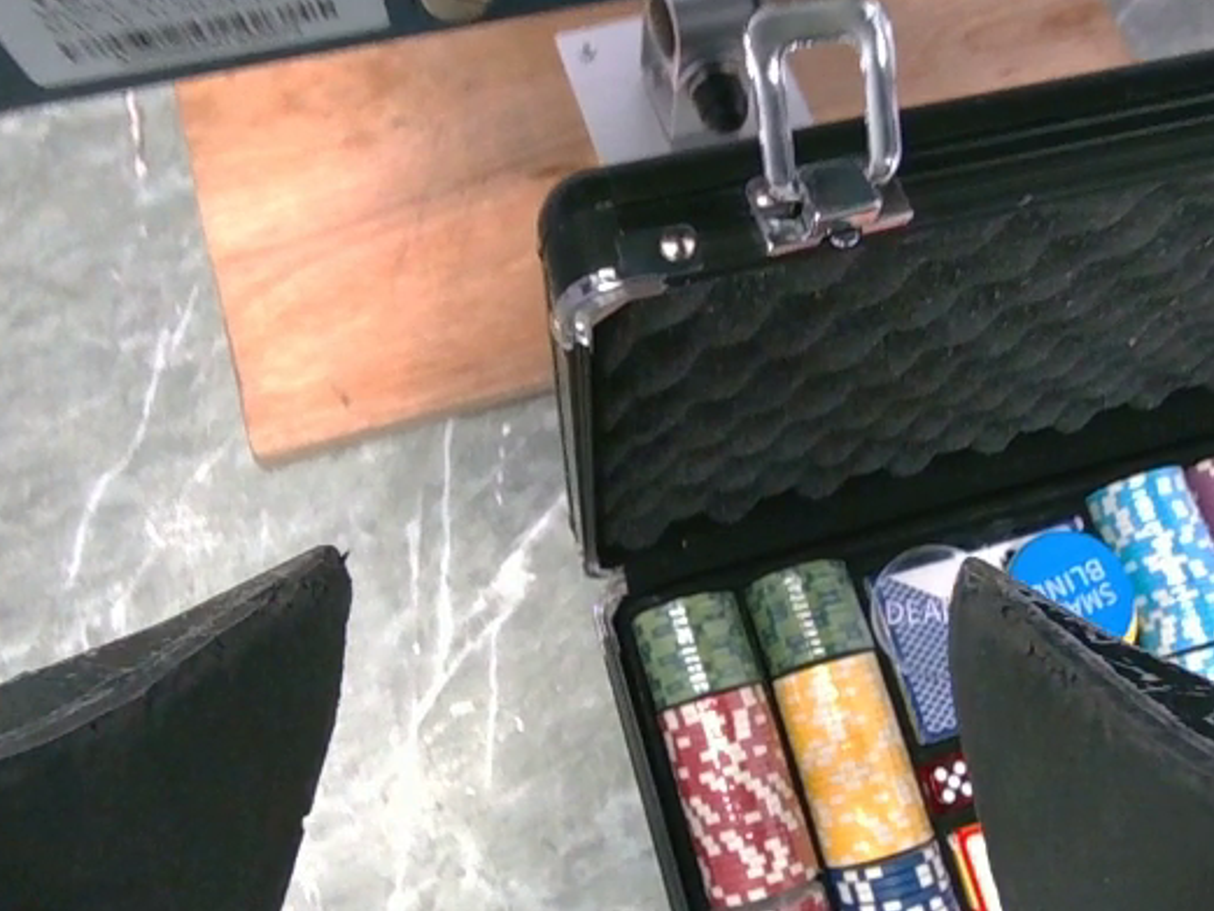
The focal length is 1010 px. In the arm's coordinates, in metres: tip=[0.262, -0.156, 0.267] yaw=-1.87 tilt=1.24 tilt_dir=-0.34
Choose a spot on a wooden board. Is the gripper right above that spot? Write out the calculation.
Wooden board: pixel (380, 157)
Going straight down, the gripper lands at: (600, 727)
Offset right in the image ≈ -0.106 m
Offset up in the image ≈ 0.241 m
Image right, in the arm's axes = (cos(yaw), sin(yaw)) = (cos(-1.87), sin(-1.87)) = (-0.295, -0.956)
Image up, in the arm's axes = (-sin(yaw), cos(yaw)) = (0.956, -0.295)
Move = offset right * image right + offset up * image up = -0.106 * (-0.295, -0.956) + 0.241 * (0.956, -0.295) = (0.262, 0.030) m
New position = tip + move = (0.262, -0.156) + (0.262, 0.030) = (0.524, -0.126) m
Distance to move = sqrt(0.262^2 + 0.030^2) = 0.264 m
Lined up (within 0.02 m)? 0.264 >= 0.02, so no
